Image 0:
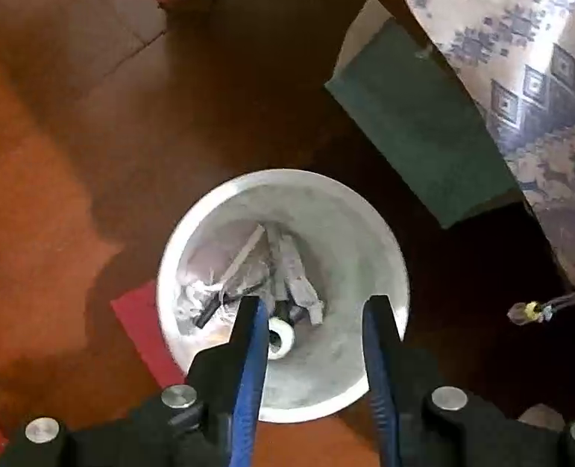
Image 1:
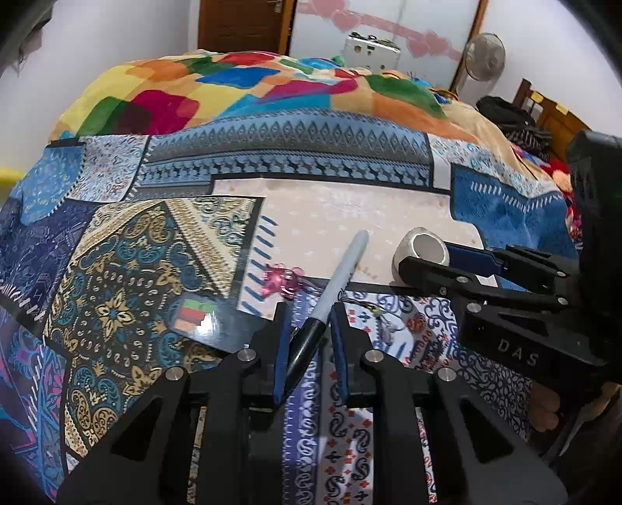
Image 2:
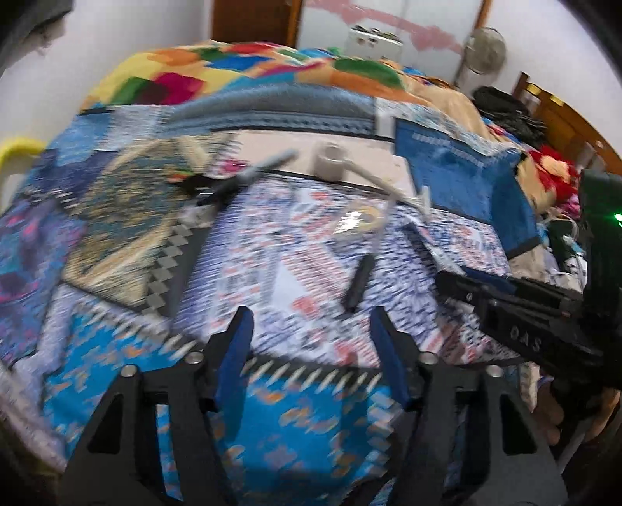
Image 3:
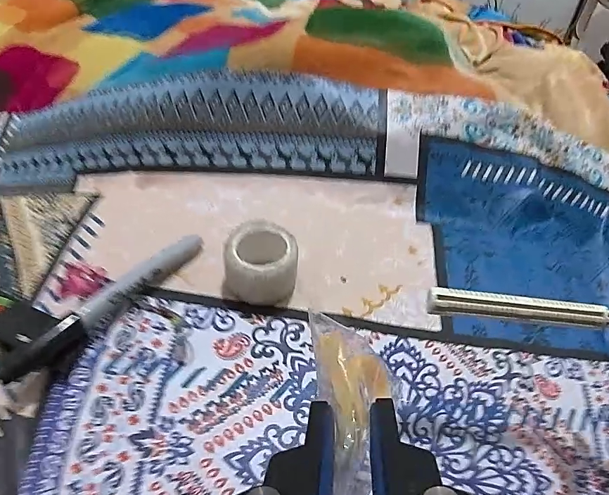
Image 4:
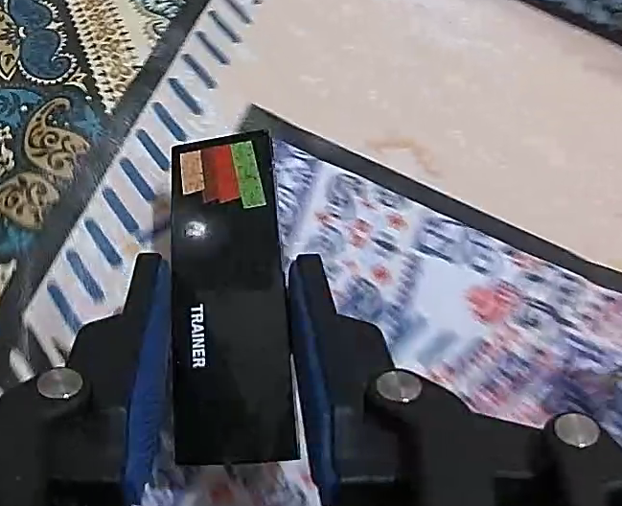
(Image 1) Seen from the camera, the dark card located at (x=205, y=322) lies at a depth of 11 cm.
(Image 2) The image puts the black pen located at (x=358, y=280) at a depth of 17 cm.
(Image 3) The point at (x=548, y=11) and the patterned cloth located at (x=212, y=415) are 227 cm apart.
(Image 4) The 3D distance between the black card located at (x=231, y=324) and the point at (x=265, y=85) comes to 8 cm.
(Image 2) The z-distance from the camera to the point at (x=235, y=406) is 11 cm.
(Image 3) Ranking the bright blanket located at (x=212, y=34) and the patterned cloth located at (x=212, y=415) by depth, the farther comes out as the bright blanket.
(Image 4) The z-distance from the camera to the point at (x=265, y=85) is 17 cm.
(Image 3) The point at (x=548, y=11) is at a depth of 164 cm.
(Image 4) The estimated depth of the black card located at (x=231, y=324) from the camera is 11 cm.
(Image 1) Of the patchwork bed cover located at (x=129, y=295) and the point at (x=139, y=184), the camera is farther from the point at (x=139, y=184).
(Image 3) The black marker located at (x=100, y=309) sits 19 cm from the camera.
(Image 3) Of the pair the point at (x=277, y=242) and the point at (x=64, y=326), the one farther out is the point at (x=277, y=242).
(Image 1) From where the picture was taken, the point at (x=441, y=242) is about 15 cm away.
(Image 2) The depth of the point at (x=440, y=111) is 34 cm.
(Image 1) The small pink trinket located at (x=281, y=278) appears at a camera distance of 15 cm.
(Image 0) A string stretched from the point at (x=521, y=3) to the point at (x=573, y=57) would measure 4 cm.
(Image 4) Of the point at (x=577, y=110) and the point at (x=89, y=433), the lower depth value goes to the point at (x=89, y=433).
